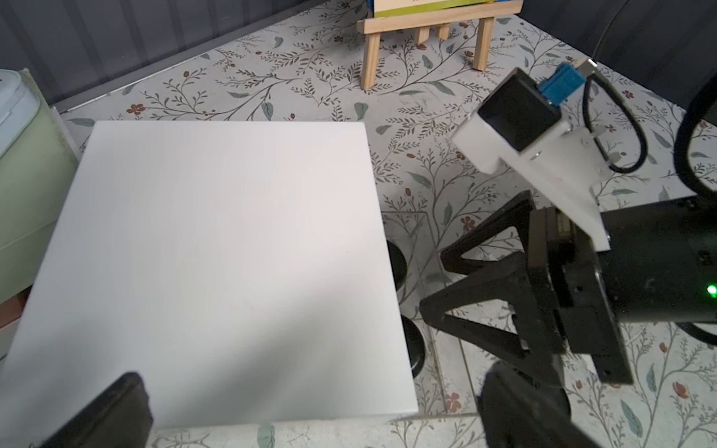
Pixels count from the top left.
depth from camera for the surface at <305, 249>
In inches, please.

6.8 in.

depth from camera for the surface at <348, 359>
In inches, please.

6.1 in.

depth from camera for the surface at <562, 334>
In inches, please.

8.1 in.

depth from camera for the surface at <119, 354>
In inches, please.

5.3 in.

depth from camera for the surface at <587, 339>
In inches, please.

7.6 in.

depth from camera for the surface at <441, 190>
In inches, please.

15.7 in.

